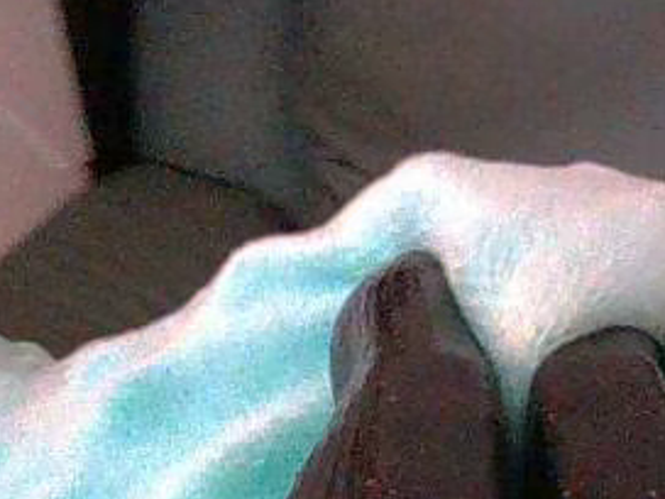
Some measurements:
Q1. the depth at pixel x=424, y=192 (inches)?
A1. Roughly 4.1 inches

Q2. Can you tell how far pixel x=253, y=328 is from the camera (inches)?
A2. Roughly 4.4 inches

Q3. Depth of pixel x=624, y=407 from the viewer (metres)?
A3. Roughly 0.073 metres

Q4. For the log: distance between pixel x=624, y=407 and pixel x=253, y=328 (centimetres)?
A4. Roughly 4.9 centimetres

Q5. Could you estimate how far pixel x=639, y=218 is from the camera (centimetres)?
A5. Roughly 9.1 centimetres

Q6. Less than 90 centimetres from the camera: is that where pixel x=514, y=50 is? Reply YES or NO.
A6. YES

